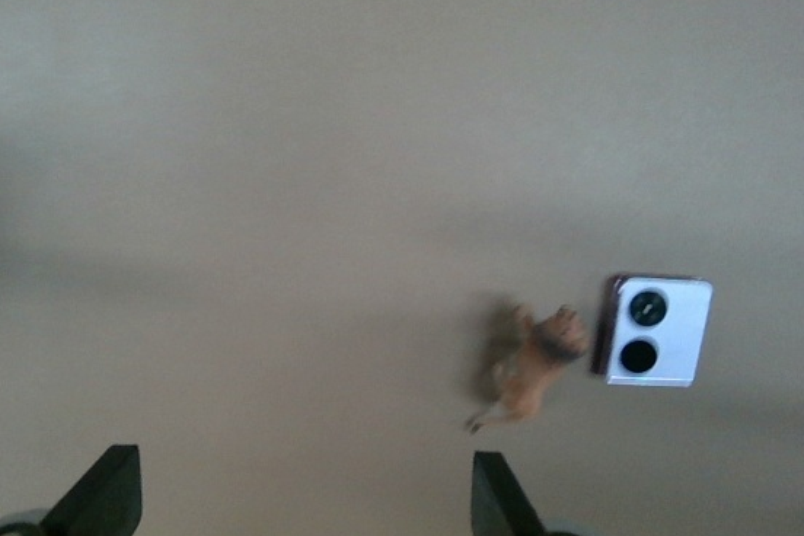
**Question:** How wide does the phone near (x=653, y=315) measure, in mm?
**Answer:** 78

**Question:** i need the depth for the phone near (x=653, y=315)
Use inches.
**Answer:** 17.0

